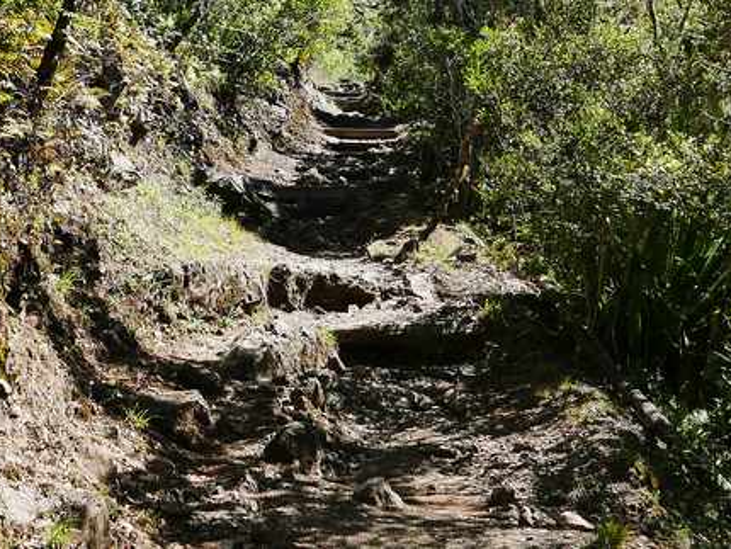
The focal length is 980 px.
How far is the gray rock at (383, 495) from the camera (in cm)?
625.4
